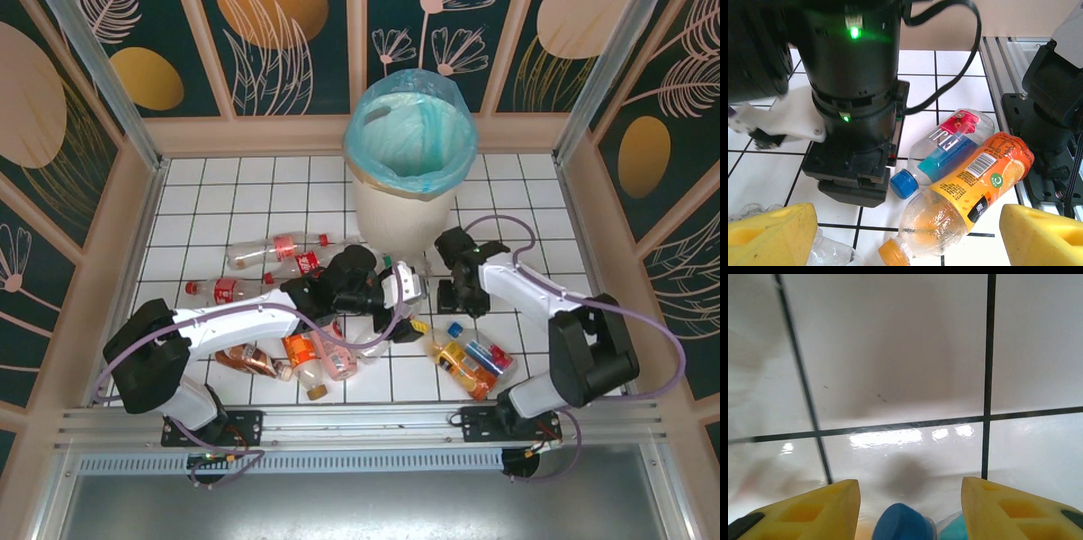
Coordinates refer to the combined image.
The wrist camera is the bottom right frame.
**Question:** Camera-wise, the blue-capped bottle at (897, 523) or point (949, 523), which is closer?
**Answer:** the blue-capped bottle at (897, 523)

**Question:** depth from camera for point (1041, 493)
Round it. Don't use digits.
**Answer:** six inches

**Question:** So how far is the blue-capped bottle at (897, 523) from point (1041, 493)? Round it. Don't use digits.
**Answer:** four inches

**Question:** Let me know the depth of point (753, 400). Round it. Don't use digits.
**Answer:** five inches

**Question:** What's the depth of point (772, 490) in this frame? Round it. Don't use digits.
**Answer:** six inches

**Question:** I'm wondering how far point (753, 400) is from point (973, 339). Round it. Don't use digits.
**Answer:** five inches

